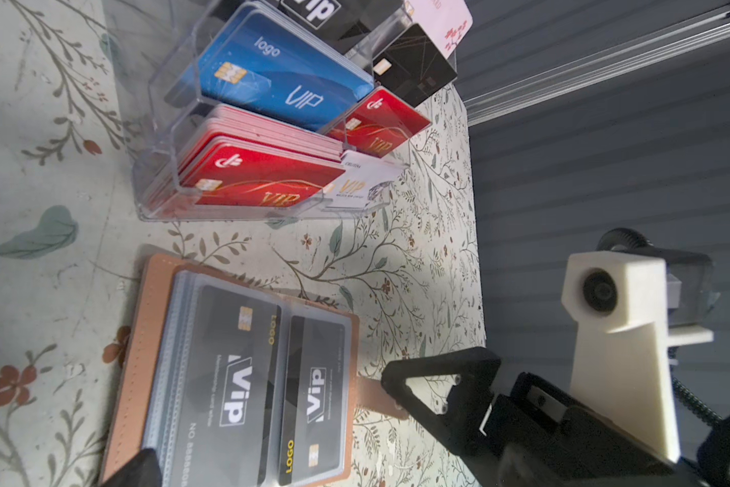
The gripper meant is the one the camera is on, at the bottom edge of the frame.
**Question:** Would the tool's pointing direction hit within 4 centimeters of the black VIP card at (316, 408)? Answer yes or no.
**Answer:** no

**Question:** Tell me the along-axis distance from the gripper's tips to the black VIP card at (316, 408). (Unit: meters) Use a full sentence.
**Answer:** The approach depth from the fingertips to the black VIP card at (316, 408) is about 0.098 meters.

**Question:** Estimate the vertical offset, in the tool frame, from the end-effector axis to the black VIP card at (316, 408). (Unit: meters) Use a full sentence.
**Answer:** The up/down offset of the black VIP card at (316, 408) from the tool axis, in the tool frame, is 0.085 meters down.

